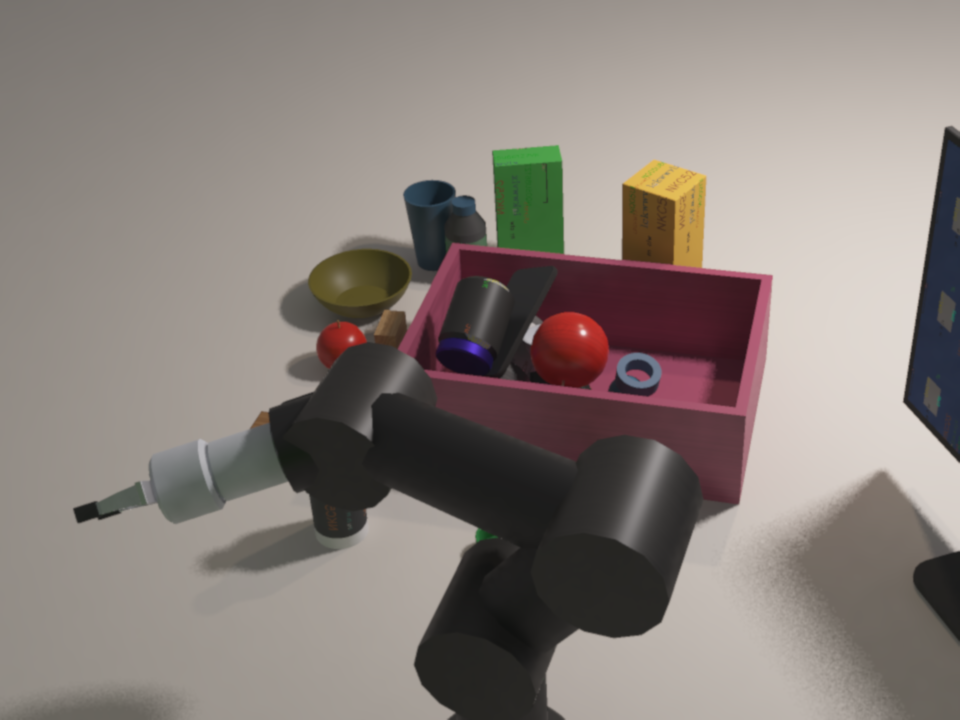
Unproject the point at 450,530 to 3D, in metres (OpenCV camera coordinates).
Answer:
(-0.031, 0.178, 1.539)

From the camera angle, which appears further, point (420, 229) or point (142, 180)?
point (142, 180)

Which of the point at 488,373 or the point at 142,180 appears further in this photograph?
the point at 142,180

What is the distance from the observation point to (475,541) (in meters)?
1.505

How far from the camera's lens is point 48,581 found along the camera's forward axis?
151.0 cm

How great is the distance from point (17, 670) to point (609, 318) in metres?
0.773

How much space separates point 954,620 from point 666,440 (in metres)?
0.330

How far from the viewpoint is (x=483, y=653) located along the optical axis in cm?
110.9

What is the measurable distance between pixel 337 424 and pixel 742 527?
520mm

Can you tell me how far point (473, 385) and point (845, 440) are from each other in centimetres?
42.1

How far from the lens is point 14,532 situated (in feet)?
5.157

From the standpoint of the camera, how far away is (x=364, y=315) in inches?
72.04

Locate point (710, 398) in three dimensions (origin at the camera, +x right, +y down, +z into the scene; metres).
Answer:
(0.264, 0.044, 1.689)

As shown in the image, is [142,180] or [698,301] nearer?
[698,301]

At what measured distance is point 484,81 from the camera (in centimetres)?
237.8

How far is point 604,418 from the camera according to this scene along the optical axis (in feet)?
5.007

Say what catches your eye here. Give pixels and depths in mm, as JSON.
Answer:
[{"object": "cup", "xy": [429, 220], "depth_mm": 1881}, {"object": "box", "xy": [529, 198], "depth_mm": 1845}]

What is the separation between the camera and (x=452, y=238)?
1.862 m
